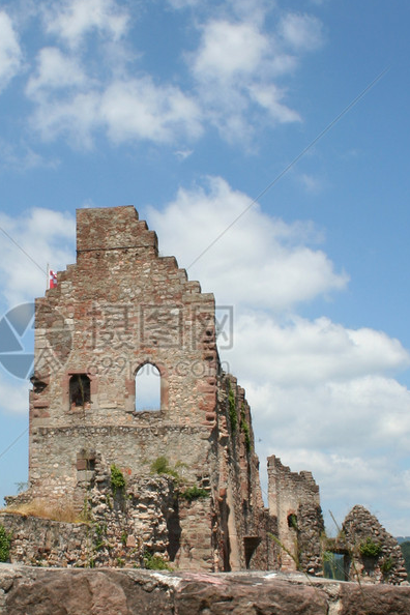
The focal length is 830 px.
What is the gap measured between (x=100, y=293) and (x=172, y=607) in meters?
21.3

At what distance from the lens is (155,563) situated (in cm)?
1167

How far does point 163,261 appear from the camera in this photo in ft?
79.3

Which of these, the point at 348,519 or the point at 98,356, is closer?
the point at 348,519

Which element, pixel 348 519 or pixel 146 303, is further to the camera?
pixel 146 303

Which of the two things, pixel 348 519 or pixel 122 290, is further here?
pixel 122 290

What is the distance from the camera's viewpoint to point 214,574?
3.15 meters

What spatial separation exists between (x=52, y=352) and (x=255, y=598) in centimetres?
2108

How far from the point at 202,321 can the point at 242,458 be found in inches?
214

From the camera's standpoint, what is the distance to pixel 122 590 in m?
2.78

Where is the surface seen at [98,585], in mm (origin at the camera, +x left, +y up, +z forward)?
(363, -952, 2778)

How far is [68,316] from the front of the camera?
2378 cm

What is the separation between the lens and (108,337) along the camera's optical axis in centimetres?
2349

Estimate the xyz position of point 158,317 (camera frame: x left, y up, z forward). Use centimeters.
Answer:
(134, -32, 2366)

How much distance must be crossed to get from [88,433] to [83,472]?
1.21 meters

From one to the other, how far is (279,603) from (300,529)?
26873 mm

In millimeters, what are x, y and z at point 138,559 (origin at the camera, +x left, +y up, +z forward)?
(1007, -3789, 12263)

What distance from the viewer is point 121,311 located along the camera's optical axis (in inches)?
934

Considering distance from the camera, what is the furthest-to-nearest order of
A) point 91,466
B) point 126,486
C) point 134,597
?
point 91,466 → point 126,486 → point 134,597

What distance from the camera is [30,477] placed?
2221 cm

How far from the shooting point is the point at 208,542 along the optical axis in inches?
794

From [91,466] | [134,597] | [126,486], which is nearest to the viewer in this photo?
[134,597]

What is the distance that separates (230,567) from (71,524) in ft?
25.9
